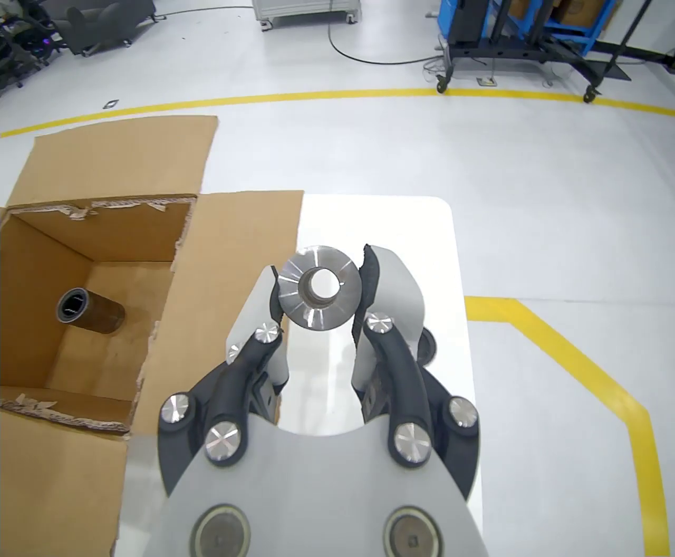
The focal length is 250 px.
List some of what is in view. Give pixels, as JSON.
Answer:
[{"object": "flat metal ring", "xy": [295, 311]}]

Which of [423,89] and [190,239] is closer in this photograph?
[190,239]

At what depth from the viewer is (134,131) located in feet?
1.01

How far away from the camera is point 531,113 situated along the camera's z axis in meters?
1.43

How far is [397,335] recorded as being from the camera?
0.08m

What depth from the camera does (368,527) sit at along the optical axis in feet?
0.15

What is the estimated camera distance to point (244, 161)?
4.810ft

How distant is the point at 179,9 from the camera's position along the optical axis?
2763mm

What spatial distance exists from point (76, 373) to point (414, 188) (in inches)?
52.38

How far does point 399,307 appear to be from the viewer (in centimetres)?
8.7

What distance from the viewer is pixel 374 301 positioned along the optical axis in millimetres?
88

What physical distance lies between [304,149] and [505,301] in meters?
1.28

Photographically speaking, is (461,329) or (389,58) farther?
(389,58)

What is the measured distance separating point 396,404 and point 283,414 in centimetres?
31.0

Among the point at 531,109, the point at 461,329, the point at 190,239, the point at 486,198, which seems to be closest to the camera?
the point at 190,239

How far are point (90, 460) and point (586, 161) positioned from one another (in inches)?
80.09

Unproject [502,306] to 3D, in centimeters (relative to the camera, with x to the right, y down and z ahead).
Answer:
(66.8, 14.2, 91.9)

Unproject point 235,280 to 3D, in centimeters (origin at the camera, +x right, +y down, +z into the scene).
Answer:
(-8.0, 1.0, 22.0)
